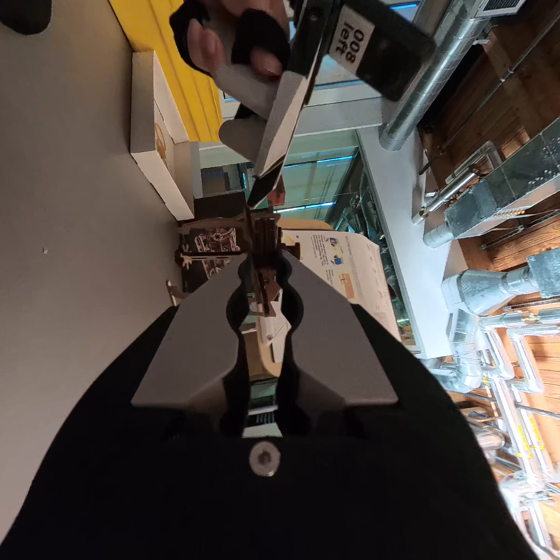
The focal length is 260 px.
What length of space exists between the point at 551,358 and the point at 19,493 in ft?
12.165

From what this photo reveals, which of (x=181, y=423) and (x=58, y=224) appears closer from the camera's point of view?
(x=181, y=423)

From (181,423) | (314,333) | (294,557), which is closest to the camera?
(294,557)

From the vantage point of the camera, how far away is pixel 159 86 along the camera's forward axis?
40.9 centimetres

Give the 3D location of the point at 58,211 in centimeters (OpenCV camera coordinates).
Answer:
(-16.2, -5.0, 18.4)

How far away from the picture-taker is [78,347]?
187 mm

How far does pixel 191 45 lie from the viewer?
0.611 feet

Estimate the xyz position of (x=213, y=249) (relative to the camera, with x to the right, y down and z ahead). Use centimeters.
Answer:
(-12.3, -5.7, 47.1)

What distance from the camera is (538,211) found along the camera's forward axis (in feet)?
8.183

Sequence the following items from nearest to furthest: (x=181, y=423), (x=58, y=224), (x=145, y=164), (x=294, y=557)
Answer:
(x=294, y=557) → (x=181, y=423) → (x=58, y=224) → (x=145, y=164)

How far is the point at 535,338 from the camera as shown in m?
2.722

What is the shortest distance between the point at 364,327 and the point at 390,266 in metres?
4.056

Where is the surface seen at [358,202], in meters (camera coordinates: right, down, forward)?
(1.339, -1.350, 4.594)

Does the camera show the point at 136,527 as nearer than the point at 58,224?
Yes

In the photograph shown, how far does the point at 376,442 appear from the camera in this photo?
0.189 feet

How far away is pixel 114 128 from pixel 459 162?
401.1 cm

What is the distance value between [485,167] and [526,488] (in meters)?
2.824

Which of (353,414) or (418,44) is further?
(418,44)

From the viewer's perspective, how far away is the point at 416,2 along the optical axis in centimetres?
255.0

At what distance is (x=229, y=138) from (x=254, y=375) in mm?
3385

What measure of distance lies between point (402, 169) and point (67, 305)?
3839 mm

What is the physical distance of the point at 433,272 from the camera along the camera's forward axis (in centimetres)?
301.3

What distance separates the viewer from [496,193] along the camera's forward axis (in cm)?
211.2
